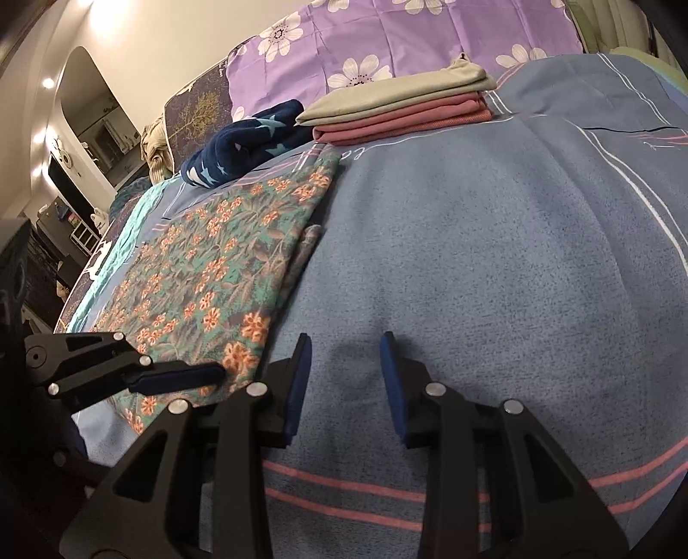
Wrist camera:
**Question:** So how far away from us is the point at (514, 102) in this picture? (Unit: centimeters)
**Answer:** 27.6 centimeters.

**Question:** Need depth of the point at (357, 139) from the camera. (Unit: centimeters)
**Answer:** 27.1 centimeters.

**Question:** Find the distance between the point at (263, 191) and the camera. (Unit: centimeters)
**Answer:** 27.8 centimeters.

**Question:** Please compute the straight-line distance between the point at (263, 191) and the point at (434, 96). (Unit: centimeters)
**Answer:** 21.4 centimeters.

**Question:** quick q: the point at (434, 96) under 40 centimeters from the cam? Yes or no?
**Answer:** Yes.

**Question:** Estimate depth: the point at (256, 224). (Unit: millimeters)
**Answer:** 225 millimeters.

